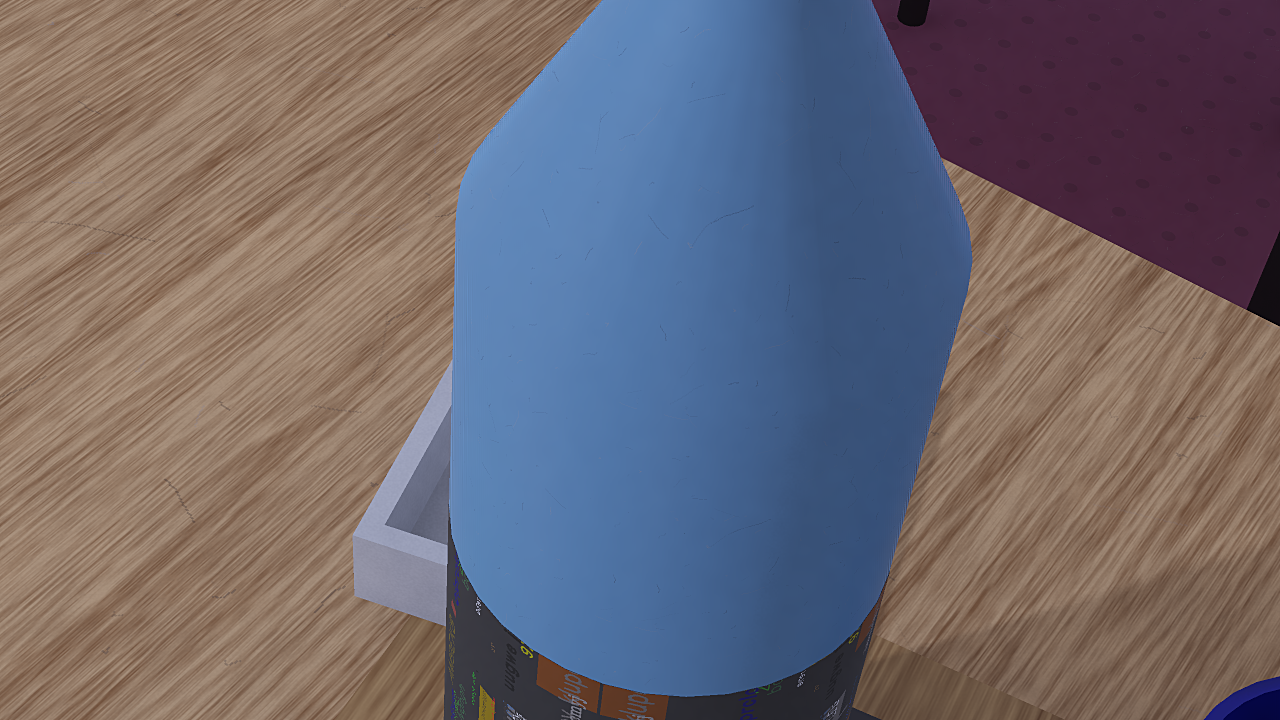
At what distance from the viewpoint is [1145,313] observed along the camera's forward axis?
0.681 m

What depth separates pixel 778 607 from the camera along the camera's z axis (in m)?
0.362

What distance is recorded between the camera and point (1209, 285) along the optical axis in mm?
1783

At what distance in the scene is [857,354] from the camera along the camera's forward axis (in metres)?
0.323

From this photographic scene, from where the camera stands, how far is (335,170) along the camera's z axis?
696 millimetres

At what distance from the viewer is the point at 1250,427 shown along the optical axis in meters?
0.649

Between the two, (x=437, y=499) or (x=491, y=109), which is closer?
(x=437, y=499)

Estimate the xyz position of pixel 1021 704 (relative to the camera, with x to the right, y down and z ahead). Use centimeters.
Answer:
(10.5, 9.5, 57.0)

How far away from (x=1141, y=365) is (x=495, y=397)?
0.369 meters

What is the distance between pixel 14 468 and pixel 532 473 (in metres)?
0.299

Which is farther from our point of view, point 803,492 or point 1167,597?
point 1167,597

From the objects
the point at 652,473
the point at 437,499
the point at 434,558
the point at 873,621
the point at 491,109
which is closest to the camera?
the point at 652,473

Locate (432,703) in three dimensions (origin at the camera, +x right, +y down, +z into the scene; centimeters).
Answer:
(-5.6, 9.2, 55.4)

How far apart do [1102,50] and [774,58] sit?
176.9 centimetres

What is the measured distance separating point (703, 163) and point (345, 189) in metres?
0.398

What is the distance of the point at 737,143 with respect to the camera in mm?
307

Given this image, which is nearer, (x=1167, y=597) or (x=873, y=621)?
(x=873, y=621)

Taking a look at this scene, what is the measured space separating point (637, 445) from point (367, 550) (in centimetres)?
24.5

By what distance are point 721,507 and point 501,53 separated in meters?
0.435

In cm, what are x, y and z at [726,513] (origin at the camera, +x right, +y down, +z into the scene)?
(1.4, 2.5, 33.8)

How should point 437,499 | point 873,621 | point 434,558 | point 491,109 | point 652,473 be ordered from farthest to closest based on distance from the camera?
point 491,109 > point 437,499 > point 434,558 > point 873,621 > point 652,473

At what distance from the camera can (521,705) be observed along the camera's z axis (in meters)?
0.396

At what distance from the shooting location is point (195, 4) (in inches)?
29.56
